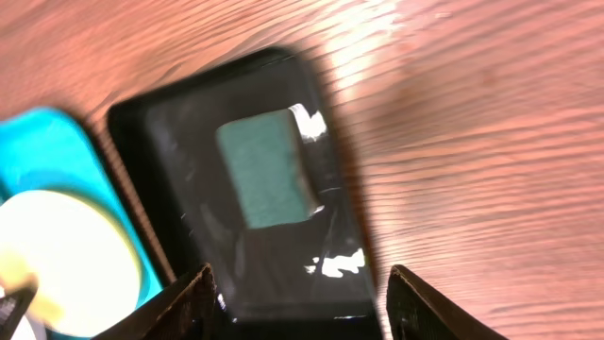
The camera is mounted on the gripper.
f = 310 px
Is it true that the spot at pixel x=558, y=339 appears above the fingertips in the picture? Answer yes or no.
no

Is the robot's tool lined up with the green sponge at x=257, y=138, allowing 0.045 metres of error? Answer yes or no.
yes

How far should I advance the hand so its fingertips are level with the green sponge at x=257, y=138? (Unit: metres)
0.150

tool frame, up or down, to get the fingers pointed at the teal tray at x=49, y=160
down

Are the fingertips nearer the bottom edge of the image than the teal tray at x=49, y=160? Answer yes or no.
yes

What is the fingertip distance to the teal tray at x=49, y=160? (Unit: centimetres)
37.3

